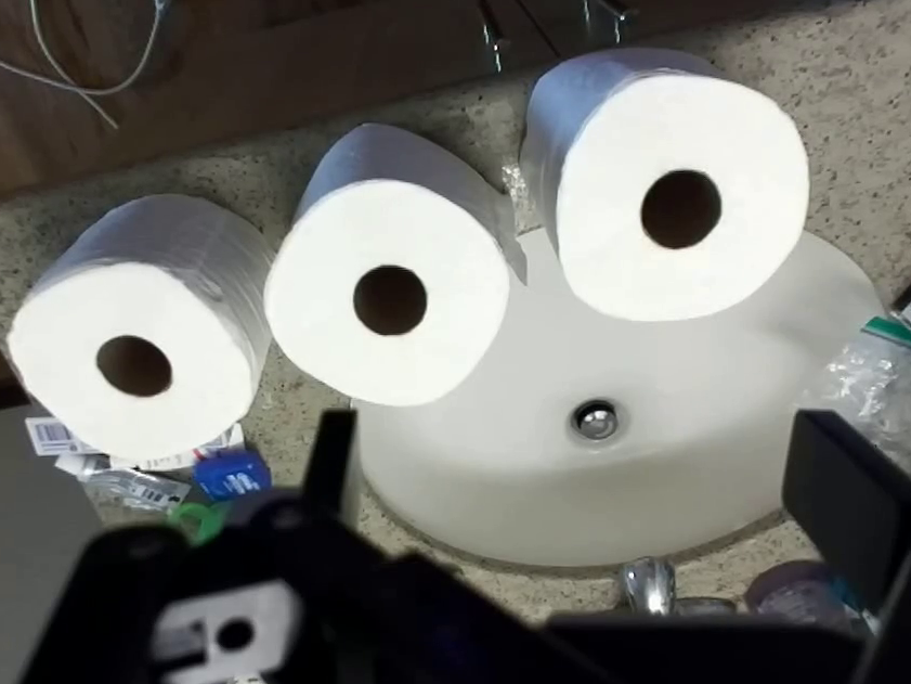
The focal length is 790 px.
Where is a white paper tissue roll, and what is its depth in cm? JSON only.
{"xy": [138, 339], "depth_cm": 47.6}
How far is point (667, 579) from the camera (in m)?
0.628
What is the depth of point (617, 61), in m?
0.420
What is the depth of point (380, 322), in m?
0.446
